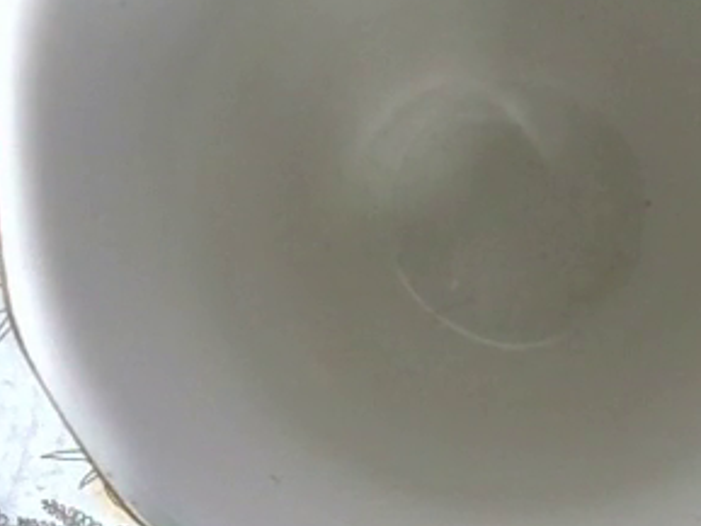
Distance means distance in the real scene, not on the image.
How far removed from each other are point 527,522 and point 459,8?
51 mm

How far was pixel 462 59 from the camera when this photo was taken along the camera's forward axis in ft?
0.36

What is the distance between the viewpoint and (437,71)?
110mm

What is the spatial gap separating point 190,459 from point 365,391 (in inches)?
0.77

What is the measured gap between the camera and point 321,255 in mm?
106

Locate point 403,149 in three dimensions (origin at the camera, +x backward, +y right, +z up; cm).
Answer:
(-11.2, 0.6, 1.2)

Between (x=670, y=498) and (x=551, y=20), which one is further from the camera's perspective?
(x=551, y=20)

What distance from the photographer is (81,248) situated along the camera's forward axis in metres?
0.09

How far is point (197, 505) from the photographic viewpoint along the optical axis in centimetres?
8.5

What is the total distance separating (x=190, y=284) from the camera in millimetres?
93

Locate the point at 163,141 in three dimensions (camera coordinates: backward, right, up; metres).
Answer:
(-0.092, -0.015, 0.010)

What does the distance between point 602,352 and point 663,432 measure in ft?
0.05

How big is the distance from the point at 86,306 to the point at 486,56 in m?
0.05

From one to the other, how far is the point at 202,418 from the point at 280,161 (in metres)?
0.03

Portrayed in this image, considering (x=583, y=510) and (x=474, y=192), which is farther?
(x=474, y=192)

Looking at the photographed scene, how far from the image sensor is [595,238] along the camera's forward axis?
110mm

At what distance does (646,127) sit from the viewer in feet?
0.34

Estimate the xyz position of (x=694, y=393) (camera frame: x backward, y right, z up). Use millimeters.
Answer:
(-90, 31, -11)

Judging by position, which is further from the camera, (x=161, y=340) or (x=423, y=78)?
(x=423, y=78)

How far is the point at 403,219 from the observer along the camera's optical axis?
0.11 meters

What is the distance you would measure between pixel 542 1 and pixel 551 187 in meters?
0.02
